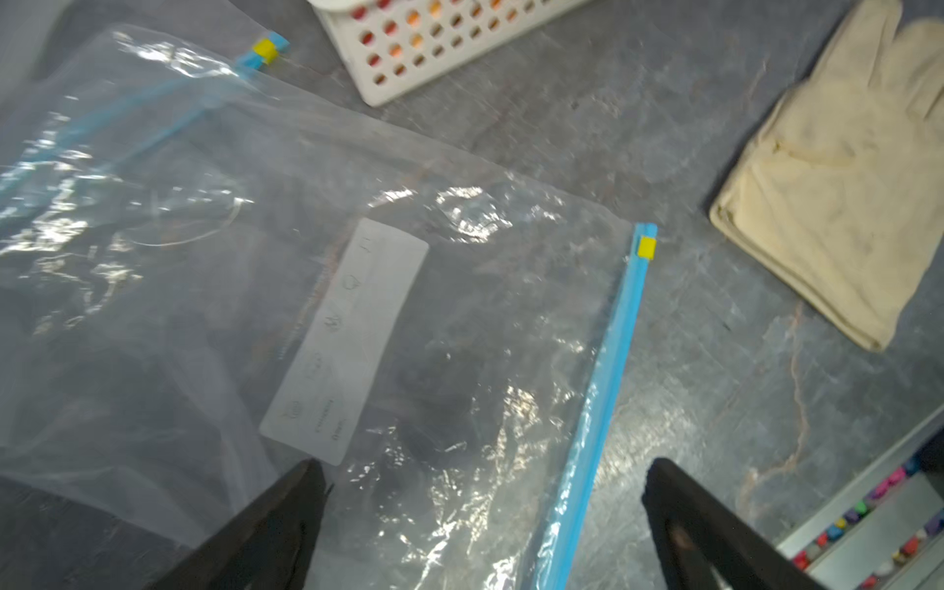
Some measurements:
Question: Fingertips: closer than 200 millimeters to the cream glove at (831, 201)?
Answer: no

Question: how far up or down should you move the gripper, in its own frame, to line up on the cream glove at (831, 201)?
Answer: 37 millimeters up

